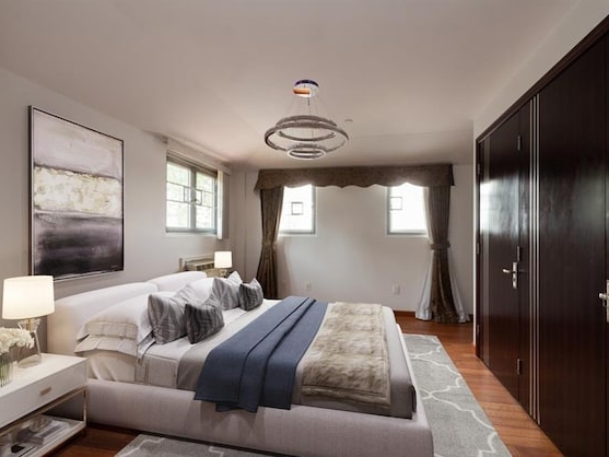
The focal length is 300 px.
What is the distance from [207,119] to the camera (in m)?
3.51

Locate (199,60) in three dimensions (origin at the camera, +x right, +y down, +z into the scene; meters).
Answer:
(-0.82, -1.32, 2.37)

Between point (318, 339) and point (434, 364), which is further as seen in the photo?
point (434, 364)

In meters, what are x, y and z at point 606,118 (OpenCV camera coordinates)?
(1.53, -0.55, 1.42)

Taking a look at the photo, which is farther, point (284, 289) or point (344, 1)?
point (284, 289)

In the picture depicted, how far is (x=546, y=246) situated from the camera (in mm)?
1920

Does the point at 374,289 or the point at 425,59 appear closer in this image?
the point at 425,59

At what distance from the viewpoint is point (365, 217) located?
503 centimetres

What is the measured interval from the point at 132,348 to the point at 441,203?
4.44 metres

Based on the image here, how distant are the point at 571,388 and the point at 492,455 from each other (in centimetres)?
62

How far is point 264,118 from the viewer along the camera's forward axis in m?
3.54

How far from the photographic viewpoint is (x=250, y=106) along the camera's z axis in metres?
3.21

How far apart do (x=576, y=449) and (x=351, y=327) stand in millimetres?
1537

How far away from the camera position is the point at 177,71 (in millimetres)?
2591

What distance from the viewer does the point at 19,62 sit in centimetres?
207

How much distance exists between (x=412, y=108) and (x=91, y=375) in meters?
3.74

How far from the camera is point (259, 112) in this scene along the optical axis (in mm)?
3349

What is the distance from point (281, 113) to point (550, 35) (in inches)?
94.2

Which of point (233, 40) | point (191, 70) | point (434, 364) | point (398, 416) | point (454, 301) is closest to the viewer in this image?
point (398, 416)

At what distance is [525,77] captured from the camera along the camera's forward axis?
223 cm

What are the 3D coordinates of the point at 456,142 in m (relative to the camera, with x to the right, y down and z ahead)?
(2.18, -1.22, 4.12)

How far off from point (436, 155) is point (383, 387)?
3.79 meters

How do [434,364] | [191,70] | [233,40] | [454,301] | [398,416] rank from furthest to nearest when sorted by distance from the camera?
[454,301] → [434,364] → [191,70] → [233,40] → [398,416]
